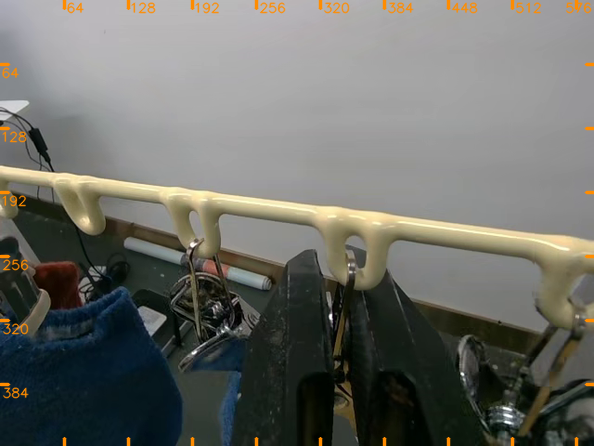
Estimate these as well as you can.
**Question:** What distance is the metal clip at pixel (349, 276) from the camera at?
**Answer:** approx. 7.8 centimeters

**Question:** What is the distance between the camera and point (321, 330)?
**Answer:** approx. 6.6 centimeters

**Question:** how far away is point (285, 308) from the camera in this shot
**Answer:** approx. 7.1 centimeters

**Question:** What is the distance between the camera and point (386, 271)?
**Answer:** approx. 8.5 centimeters

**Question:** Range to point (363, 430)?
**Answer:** approx. 6.9 centimeters

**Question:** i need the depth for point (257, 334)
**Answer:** approx. 6.8 centimeters

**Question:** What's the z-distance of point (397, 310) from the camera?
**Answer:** approx. 7.2 centimeters

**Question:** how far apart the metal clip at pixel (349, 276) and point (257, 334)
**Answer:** approx. 2.3 centimeters

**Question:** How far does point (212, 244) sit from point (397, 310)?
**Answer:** approx. 5.2 centimeters

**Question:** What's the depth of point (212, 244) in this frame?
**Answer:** approx. 9.8 centimeters

